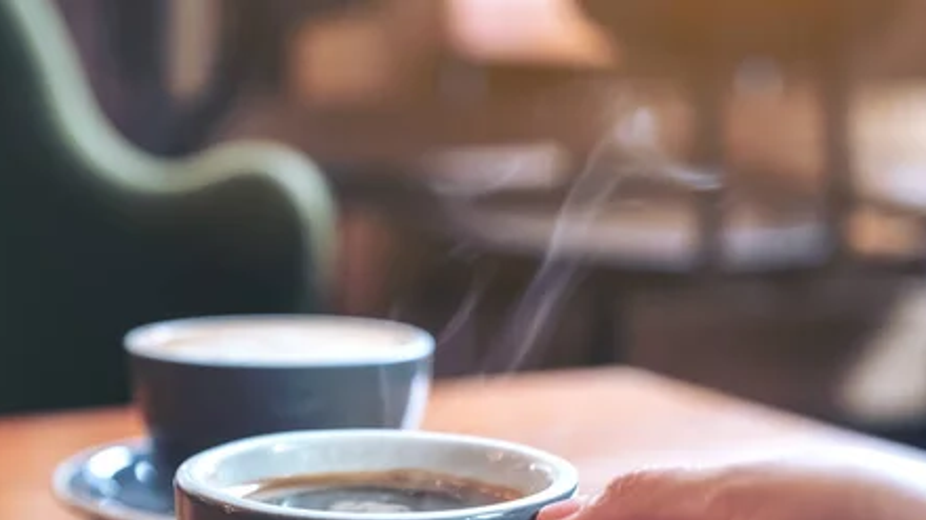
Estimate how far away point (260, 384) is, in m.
0.70
